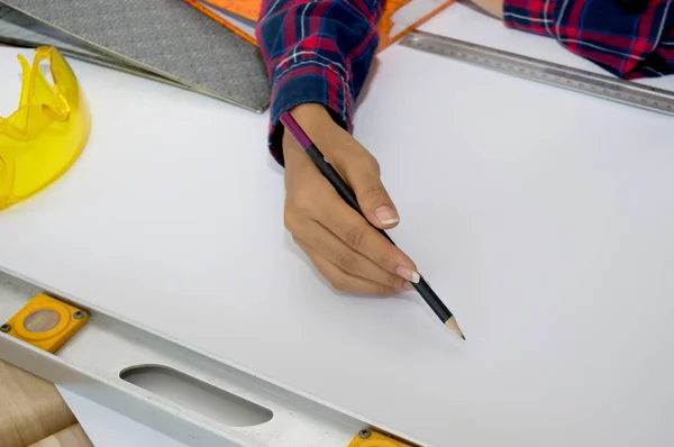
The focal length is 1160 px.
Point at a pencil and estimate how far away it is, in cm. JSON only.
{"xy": [353, 202], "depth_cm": 67.4}
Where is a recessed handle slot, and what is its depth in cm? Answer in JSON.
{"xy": [197, 395], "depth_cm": 65.5}
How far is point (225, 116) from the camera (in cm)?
82.8
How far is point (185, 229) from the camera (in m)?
0.735
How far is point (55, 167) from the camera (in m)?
0.785
